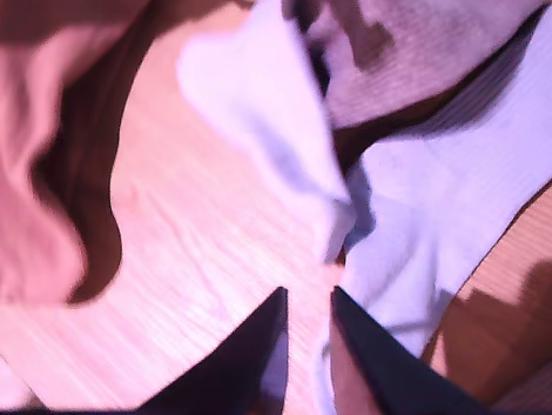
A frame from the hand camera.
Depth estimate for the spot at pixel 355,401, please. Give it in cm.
9.7 cm
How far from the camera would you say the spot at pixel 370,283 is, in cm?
23.7 cm
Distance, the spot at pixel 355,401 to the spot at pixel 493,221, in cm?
18.6 cm
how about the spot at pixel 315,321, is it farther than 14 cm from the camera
yes
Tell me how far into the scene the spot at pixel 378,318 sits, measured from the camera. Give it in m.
0.237 m
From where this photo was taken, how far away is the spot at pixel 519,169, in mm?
256 mm
